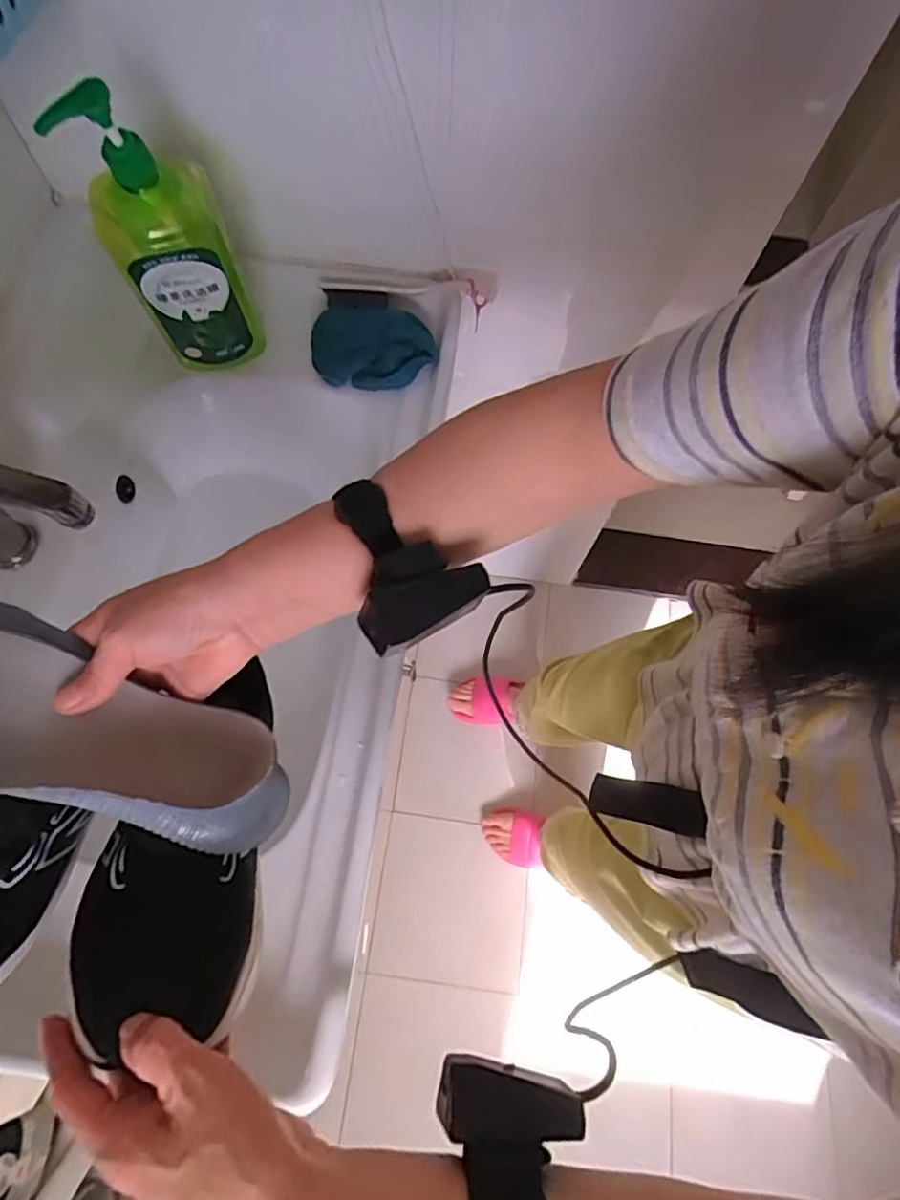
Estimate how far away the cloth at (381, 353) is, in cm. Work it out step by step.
Endpoints: (310, 347), (438, 347)
Actual size ≈ 15.0 cm
Size in pixels = 438 - 310 = 128 px
Focal length ≈ 600 px
Distance from the camera = focal length × actual size / size in pixels = 600 × 15.0 / 128 = 70.3 cm
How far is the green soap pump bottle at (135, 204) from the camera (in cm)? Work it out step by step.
Endpoints: (78, 82), (246, 363)
Actual size ≈ 31.7 cm
Size in pixels = √((246 - 78)² + (363 - 82)²) = 327 px
Distance from the camera = focal length × actual size / size in pixels = 600 × 31.7 / 327 = 58.2 cm
